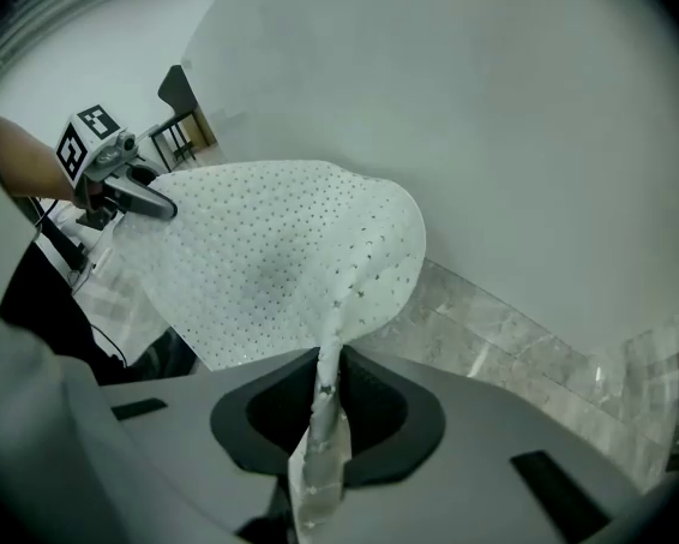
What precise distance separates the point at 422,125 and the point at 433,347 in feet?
1.10

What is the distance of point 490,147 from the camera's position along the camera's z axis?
0.14 m

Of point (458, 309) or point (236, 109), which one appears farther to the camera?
point (236, 109)

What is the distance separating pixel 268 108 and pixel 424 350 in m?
0.60

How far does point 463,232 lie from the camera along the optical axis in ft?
0.86

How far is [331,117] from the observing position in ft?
0.83

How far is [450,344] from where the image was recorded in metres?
0.28

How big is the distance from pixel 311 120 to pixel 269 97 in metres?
0.13

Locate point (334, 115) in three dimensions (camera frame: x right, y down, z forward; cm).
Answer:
(-0.8, -26.4, 24.7)

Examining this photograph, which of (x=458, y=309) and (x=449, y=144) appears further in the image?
(x=458, y=309)

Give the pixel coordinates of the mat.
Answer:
(275, 261)

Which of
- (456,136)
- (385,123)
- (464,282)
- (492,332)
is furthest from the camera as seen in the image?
(464,282)

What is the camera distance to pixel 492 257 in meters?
0.25

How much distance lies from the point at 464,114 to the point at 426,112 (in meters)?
0.05

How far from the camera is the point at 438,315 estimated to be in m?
0.31

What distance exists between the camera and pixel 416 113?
172 millimetres

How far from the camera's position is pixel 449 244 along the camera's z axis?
0.993ft

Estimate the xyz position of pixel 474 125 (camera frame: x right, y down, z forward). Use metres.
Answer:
(0.153, -0.162, 0.139)
